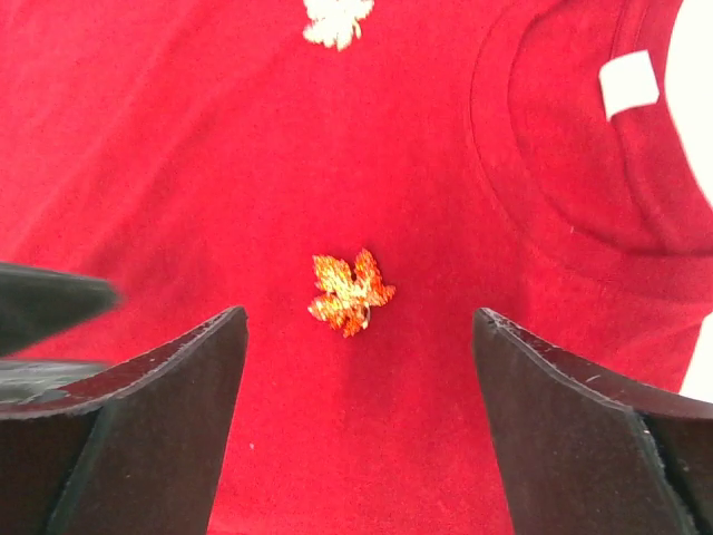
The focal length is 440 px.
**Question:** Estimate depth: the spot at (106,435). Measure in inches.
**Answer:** approx. 2.7 in

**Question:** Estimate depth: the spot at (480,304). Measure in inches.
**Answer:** approx. 8.5 in

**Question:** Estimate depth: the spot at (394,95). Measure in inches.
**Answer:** approx. 9.8 in

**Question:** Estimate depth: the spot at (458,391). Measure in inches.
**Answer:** approx. 8.3 in

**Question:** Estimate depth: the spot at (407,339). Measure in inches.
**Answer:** approx. 8.9 in

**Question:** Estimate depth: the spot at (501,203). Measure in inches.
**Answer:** approx. 8.6 in

